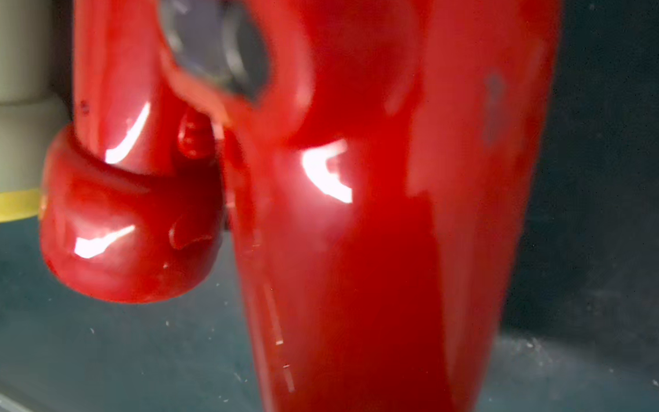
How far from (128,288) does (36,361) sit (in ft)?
0.603

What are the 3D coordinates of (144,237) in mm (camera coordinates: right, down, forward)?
(-43, 7, 96)

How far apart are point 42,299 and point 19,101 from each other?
11.8 centimetres

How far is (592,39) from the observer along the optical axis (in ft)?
0.270

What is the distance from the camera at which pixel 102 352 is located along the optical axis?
7.79 inches

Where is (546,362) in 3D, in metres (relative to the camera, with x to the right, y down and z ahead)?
(0.064, 0.043, 0.108)

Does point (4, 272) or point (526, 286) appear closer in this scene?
point (526, 286)

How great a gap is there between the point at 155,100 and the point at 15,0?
61 millimetres

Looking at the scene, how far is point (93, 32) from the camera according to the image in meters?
0.086

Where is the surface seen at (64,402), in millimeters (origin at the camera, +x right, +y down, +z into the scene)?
(-150, 105, 232)

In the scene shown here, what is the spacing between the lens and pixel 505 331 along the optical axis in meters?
0.111

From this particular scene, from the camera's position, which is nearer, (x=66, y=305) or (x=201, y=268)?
(x=201, y=268)

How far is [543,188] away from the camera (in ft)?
0.312

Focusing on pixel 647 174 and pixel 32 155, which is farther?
pixel 32 155

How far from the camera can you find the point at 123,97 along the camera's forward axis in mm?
88

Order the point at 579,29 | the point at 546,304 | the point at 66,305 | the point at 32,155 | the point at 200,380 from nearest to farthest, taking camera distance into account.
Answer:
the point at 579,29
the point at 546,304
the point at 32,155
the point at 200,380
the point at 66,305

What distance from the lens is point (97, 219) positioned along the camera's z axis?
0.094 metres

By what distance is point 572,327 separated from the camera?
0.102 m

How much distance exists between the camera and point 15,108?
0.122 m

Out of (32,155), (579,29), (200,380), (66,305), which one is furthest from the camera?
(66,305)

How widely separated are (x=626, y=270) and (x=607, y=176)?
0.077 feet

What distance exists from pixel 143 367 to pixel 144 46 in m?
0.154
